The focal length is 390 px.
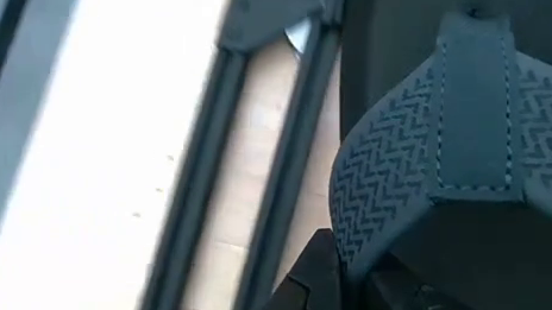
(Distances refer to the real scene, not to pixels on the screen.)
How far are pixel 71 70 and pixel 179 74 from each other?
0.078 meters

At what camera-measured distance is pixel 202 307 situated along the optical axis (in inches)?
9.73

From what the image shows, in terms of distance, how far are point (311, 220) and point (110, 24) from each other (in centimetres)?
19.6

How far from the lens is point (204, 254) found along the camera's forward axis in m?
0.253

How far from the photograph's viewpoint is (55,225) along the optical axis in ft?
0.887

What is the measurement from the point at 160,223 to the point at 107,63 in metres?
0.118

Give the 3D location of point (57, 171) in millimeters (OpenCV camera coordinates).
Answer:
(-149, 12, 276)

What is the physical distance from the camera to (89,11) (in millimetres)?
289

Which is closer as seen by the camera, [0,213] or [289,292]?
[289,292]

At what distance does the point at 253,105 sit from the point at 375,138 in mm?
185

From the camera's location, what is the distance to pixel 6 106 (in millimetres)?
292

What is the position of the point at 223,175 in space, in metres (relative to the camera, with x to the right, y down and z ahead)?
(-0.035, 0.014, 0.260)

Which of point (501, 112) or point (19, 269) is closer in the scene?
point (501, 112)

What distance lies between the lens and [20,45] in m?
0.299

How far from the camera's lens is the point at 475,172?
0.233 ft

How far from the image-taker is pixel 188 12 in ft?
0.897

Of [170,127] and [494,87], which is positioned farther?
[170,127]

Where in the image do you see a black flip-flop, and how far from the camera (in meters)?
(485, 138), 0.072 meters
